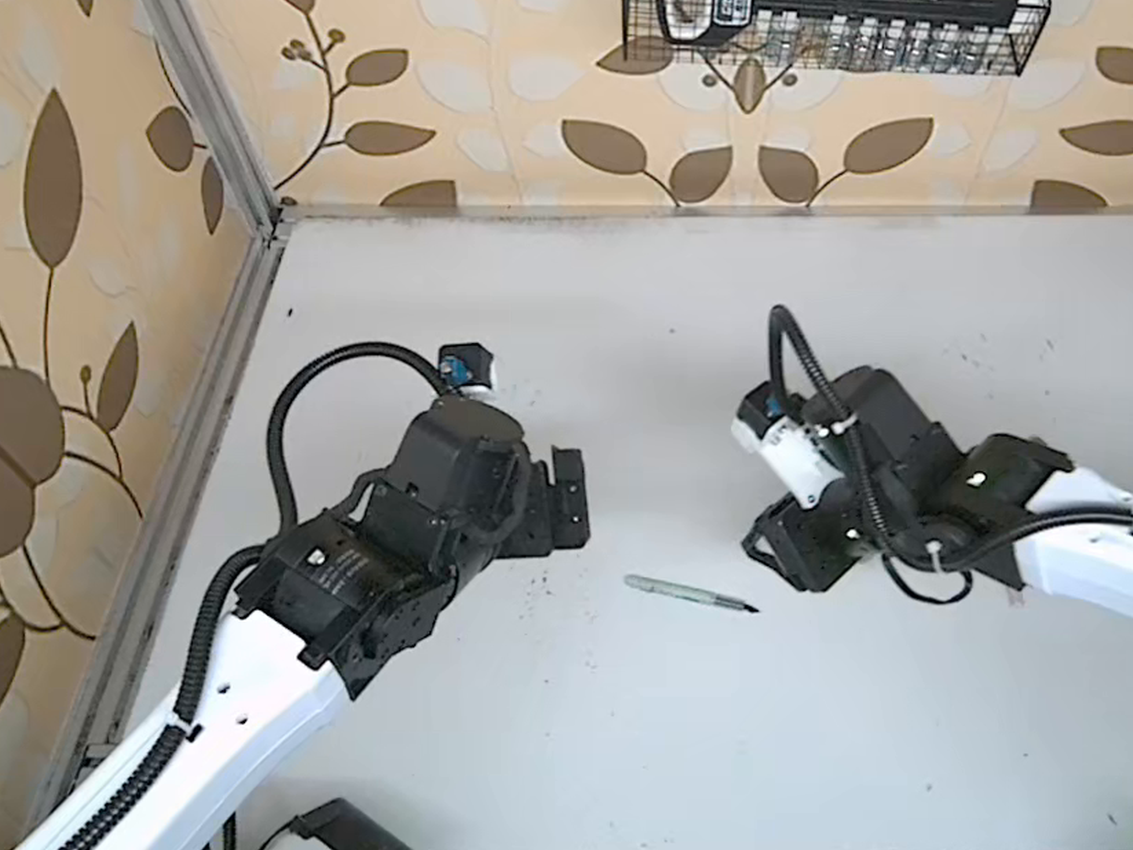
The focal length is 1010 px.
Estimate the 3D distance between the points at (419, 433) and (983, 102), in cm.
81.0
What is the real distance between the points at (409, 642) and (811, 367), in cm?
28.0
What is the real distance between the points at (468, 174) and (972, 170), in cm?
60.3
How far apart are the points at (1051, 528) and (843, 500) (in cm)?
14.6
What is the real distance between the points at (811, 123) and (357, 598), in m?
0.808
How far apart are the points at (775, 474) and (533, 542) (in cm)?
18.4
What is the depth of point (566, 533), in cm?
69.9
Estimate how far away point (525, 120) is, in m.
1.156
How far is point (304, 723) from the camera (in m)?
0.490
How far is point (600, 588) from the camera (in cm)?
92.8
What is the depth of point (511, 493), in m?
0.590
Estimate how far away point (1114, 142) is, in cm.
118.3
